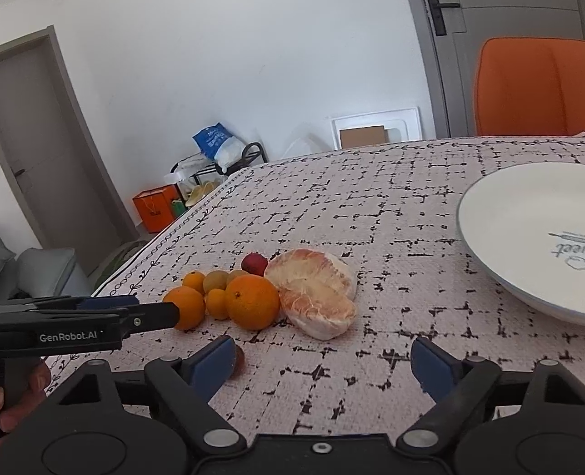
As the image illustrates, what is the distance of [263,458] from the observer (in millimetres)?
50

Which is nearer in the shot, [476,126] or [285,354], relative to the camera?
[285,354]

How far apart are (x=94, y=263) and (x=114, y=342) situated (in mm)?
2726

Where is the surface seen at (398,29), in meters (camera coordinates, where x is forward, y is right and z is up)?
(1.344, 0.479, 1.007)

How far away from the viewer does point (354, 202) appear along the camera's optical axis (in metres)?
0.363

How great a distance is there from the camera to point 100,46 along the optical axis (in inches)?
77.19

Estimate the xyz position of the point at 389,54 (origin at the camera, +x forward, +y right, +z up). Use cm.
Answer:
(143.7, 44.9, 90.1)

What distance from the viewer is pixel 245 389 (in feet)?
0.666

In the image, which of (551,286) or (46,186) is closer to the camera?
(551,286)

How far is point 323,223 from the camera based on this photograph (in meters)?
0.343

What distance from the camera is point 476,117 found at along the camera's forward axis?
0.577m

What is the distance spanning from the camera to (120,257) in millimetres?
2457

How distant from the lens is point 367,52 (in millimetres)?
1476

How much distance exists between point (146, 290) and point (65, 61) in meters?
2.734

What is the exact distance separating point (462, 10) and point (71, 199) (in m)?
2.811

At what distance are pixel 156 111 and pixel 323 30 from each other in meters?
1.291

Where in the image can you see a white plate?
(535,214)

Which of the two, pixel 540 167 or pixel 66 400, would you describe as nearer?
pixel 66 400
